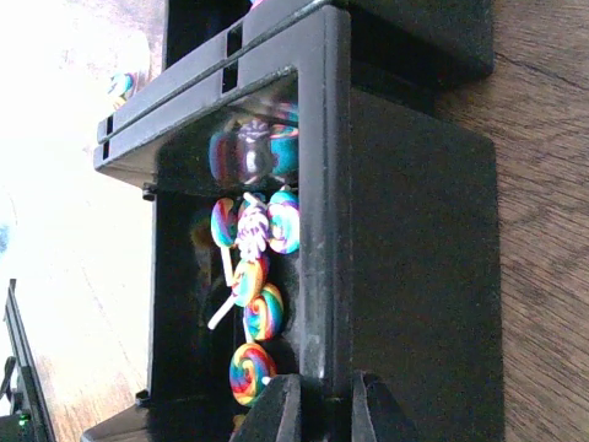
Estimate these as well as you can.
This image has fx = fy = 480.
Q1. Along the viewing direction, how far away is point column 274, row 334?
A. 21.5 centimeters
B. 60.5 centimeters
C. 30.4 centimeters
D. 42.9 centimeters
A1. A

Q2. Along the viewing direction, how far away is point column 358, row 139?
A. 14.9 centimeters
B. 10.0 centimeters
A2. B

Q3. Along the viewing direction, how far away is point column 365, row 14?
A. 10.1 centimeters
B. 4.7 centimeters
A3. A

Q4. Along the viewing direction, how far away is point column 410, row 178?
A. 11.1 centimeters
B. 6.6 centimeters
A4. A

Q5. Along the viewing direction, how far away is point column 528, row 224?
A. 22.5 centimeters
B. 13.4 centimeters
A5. B

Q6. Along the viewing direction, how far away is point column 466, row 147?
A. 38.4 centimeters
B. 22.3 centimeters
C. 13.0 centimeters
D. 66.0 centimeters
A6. C

